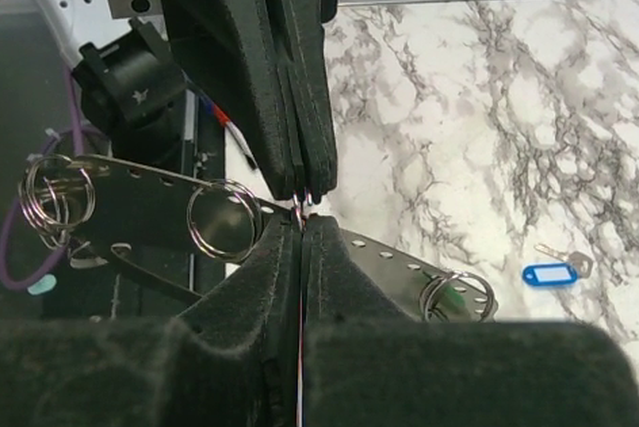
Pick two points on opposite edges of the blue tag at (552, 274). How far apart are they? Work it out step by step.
Actual size: about 4.8 cm
Edge pixels: (523, 276), (576, 273)
Size in the image = sqrt((576 - 523)^2 + (276 - 273)^2) = 53 px
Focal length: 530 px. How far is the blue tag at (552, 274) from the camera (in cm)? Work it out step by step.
Depth = focal length * actual size / size in the image = 530 * 4.8 / 53 = 48.0 cm
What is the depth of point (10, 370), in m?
0.031
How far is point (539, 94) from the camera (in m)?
0.629
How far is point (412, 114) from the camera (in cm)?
60.3
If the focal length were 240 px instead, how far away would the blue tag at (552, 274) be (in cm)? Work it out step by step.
Depth = focal length * actual size / size in the image = 240 * 4.8 / 53 = 21.7 cm
